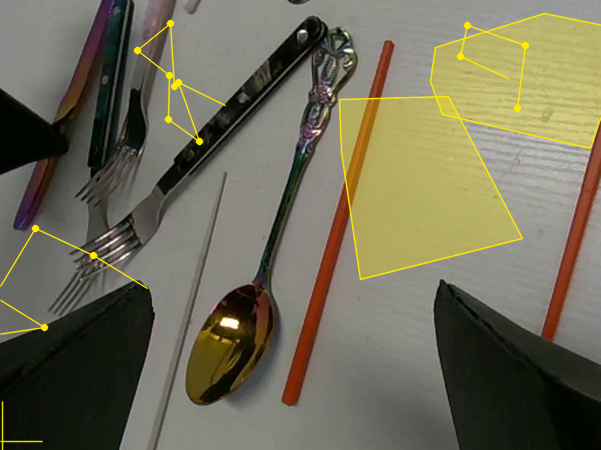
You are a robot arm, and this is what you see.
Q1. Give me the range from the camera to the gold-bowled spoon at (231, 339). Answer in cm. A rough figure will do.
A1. Approx. 27 cm

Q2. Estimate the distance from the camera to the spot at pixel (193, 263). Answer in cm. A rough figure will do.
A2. Approx. 32 cm

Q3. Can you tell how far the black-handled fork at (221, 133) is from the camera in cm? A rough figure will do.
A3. Approx. 30 cm

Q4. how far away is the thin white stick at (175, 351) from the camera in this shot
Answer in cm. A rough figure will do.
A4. Approx. 32 cm

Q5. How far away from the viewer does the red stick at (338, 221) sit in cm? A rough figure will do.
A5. Approx. 26 cm

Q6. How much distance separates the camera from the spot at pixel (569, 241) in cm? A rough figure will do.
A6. Approx. 21 cm

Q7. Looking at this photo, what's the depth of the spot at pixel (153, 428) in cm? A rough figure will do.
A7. Approx. 33 cm

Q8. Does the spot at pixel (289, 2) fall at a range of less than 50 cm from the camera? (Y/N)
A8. Y

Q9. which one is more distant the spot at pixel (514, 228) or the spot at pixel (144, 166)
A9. The spot at pixel (144, 166)

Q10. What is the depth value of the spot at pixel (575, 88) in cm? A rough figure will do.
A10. Approx. 21 cm

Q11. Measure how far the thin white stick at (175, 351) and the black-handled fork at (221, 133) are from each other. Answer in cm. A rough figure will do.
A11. Approx. 13 cm

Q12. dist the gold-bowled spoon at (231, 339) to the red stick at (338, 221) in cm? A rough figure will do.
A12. Approx. 8 cm

